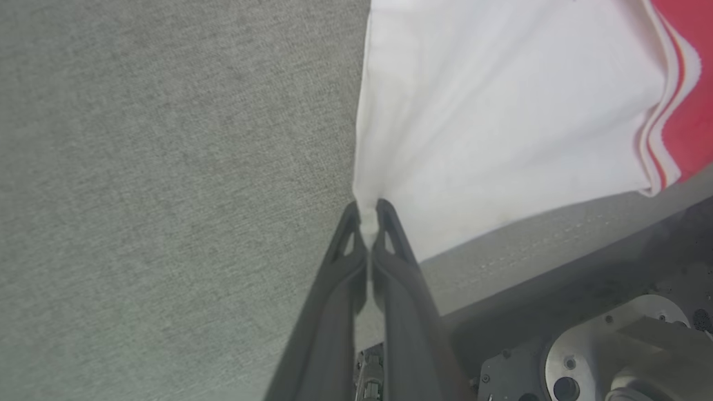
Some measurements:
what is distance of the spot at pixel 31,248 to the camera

14.8 cm

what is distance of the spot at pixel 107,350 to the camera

15.2 cm

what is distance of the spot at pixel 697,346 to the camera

24.9 cm

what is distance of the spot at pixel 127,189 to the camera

14.6 cm

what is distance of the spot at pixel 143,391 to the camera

15.4 cm

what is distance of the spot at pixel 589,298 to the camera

36.6 cm

